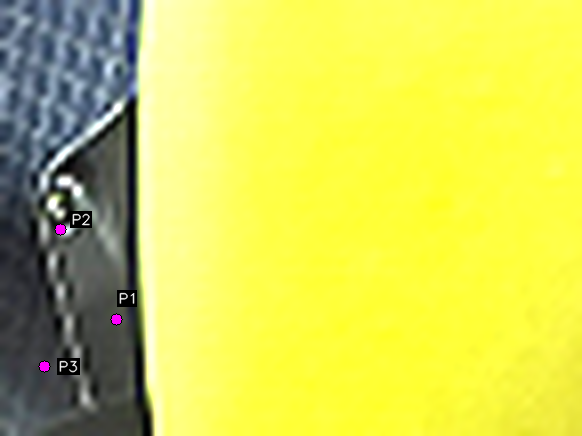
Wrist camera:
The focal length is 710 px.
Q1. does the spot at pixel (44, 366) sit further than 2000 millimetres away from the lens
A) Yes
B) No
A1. B)

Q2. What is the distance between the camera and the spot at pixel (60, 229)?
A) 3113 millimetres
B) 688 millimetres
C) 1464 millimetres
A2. B)

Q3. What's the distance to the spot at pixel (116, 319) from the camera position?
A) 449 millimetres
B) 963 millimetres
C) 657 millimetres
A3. C)

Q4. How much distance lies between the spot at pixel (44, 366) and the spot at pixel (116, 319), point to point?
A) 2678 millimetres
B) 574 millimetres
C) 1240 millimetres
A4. B)

